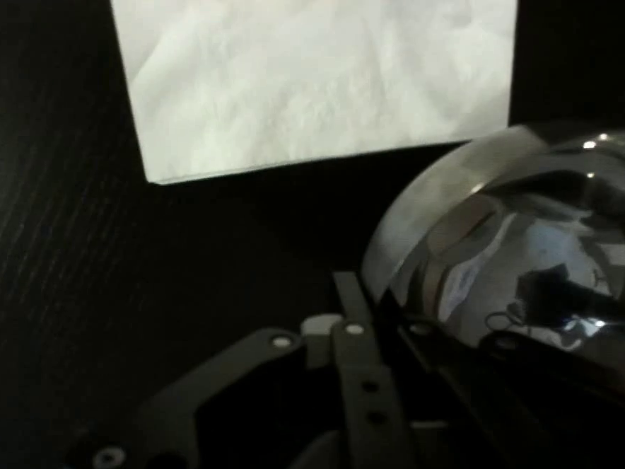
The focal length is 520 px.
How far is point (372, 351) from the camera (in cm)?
11.9
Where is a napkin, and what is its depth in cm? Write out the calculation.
Position in the image: (276, 82)
Endpoints: (129, 91), (509, 91)
Apparent span = 509 - 129 = 380 px
Actual span: about 17.0 cm
Distance from the camera = focal length * actual span / apparent span = 520 * 17.0 / 380 = 23.3 cm
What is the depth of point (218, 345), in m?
0.264
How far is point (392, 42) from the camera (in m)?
0.222
